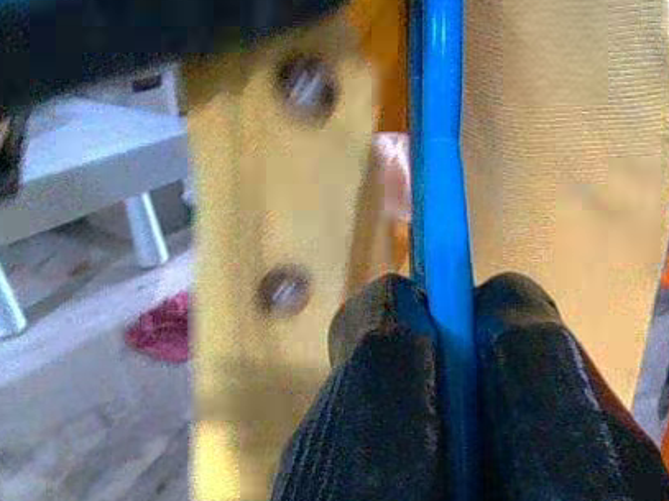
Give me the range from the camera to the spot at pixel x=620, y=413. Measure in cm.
The spot at pixel x=620, y=413 sits about 6.2 cm away.
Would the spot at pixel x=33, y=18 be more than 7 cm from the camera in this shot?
yep
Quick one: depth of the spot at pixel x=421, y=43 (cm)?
The camera is 10.5 cm from the spot at pixel x=421, y=43.
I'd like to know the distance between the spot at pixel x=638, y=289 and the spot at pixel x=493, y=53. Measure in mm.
Around 59 mm.
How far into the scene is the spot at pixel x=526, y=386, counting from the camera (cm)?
6.4 cm from the camera.
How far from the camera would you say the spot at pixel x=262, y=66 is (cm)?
Looks like 11.8 cm.
